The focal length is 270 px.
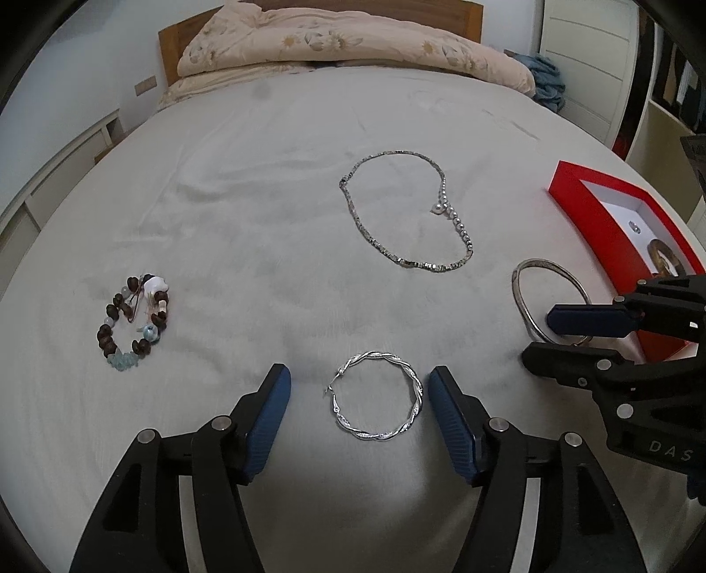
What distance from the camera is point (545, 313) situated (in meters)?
0.131

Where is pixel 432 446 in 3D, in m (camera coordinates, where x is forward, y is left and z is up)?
(0.095, -0.030, -0.059)

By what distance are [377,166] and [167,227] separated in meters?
0.191

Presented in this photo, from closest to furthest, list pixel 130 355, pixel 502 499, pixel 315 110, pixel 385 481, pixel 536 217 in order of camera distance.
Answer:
pixel 502 499, pixel 385 481, pixel 130 355, pixel 536 217, pixel 315 110

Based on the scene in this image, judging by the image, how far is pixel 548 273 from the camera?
0.148 metres

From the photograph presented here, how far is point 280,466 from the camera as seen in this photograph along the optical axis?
0.091 m

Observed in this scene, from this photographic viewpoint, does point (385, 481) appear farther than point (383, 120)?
No

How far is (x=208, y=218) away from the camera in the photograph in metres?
0.183

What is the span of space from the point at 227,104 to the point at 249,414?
0.731 meters

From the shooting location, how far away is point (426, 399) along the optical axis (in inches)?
4.22

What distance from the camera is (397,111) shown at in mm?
345

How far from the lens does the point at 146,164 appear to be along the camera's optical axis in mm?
297

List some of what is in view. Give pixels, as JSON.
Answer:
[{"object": "silver bead necklace", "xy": [404, 212]}, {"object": "twisted silver hoop", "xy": [376, 397]}, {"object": "bangle", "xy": [547, 300]}, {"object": "folded floral quilt", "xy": [353, 49]}]

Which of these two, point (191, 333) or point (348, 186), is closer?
point (191, 333)

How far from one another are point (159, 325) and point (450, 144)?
323 mm

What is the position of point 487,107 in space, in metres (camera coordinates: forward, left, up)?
(0.437, -0.282, 0.425)

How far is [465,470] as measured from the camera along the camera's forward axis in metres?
0.064

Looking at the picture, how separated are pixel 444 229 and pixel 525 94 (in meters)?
1.359
